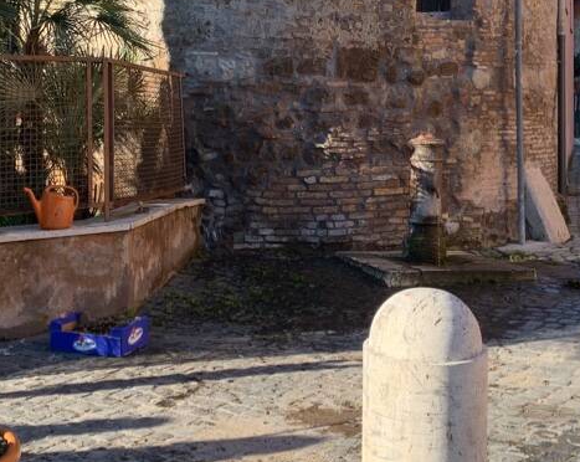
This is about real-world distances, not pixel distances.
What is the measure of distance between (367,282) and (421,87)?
7.39ft

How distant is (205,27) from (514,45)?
3.12 meters

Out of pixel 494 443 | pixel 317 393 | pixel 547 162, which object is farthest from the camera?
pixel 547 162

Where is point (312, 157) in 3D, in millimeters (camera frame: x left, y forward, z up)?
(-207, 9297, 673)

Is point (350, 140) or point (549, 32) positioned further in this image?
point (549, 32)

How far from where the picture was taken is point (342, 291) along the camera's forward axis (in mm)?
8085

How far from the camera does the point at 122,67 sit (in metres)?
7.54

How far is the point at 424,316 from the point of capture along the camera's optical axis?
319cm

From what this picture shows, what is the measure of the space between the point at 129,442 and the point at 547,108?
300 inches

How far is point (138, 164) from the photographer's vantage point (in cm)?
798

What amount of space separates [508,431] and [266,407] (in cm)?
126

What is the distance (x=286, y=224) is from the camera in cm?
927

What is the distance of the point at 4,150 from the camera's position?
7.03 metres

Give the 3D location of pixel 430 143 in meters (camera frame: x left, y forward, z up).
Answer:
(-1.18, 8.53, 0.74)

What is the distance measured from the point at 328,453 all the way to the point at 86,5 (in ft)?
17.2

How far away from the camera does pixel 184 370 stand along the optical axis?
6100mm

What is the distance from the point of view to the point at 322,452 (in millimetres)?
4611

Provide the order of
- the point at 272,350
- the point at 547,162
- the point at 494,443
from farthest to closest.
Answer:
the point at 547,162, the point at 272,350, the point at 494,443

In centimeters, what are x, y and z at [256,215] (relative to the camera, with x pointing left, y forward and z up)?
(30, 927, 14)

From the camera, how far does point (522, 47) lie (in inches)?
399

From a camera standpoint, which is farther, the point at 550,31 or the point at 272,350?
the point at 550,31

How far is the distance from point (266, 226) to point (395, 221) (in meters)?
1.22

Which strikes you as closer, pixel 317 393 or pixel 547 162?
pixel 317 393
